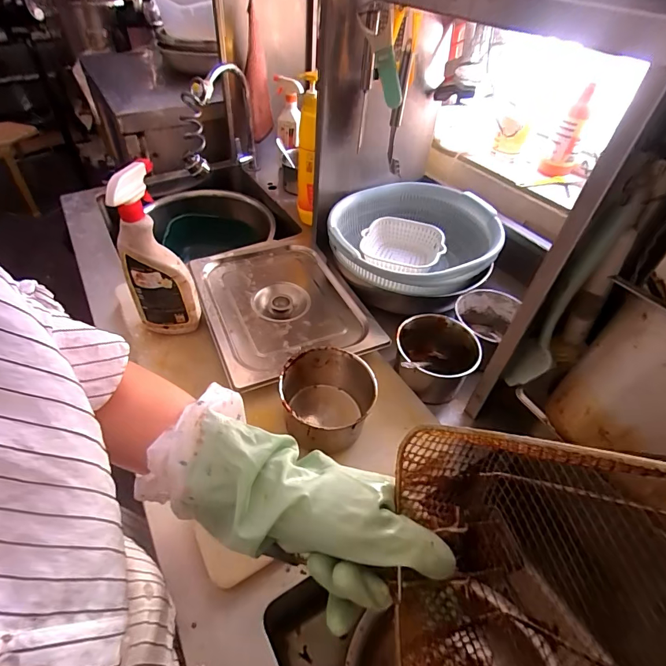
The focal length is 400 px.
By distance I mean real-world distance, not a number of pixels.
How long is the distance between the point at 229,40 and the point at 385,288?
807 millimetres

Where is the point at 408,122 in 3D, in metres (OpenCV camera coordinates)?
(0.150, -0.424, 0.788)

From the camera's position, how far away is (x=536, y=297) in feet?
1.54

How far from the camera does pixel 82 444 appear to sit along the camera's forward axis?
21.3 centimetres

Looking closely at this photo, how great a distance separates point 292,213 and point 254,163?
0.22 m

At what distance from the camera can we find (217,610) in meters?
0.45

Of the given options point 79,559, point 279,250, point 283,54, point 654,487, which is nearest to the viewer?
point 79,559

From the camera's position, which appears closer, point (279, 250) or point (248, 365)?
point (248, 365)

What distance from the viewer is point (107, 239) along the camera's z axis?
0.88 meters

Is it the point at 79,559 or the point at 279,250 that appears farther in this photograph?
the point at 279,250

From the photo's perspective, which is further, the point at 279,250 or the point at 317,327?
the point at 279,250

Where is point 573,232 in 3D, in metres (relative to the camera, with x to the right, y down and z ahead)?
(0.236, -0.101, 0.408)

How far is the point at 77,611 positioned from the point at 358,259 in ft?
1.86

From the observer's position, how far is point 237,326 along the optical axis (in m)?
0.65

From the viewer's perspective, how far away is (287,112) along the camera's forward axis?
3.396 feet

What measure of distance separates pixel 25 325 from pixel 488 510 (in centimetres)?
33.5

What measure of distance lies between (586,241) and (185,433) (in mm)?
426

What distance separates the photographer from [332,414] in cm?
58.1

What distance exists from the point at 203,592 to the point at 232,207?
927 mm

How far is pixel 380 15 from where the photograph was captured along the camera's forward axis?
576mm

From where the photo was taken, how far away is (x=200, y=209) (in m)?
1.10

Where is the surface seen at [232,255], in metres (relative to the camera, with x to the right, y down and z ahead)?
(-0.201, -0.155, 0.779)

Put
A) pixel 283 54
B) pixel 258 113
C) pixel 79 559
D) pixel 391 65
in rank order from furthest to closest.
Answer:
pixel 283 54 > pixel 258 113 > pixel 391 65 > pixel 79 559
